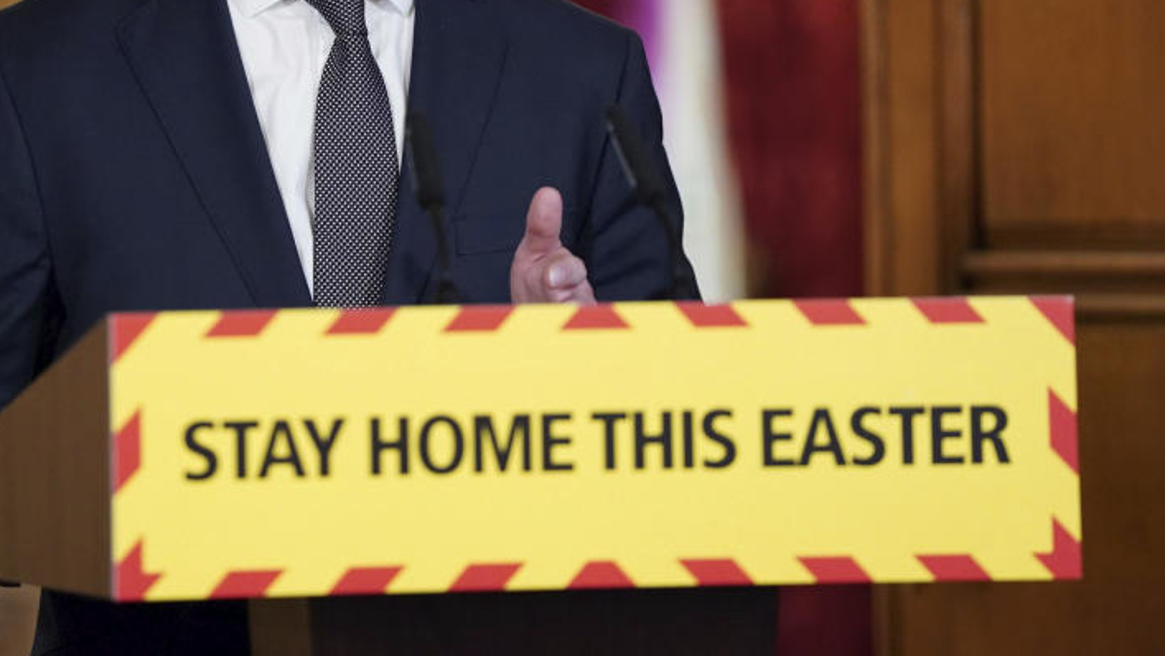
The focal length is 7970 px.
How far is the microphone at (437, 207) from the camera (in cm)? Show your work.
Edges: (418, 112), (446, 304)
Actual size across the view ≈ 10.4 cm
Size in the image = √((446 - 418)² + (304 - 112)²) = 194 px
Distance from the camera = focal length · actual size / size in the image = 7970 · 10.4 / 194 = 427.3 cm
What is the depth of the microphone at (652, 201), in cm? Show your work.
Edges: (617, 107), (687, 299)
Actual size across the view ≈ 11.0 cm
Size in the image = √((687 - 617)² + (299 - 107)²) = 204 px
Distance from the camera = focal length · actual size / size in the image = 7970 · 11.0 / 204 = 429.8 cm
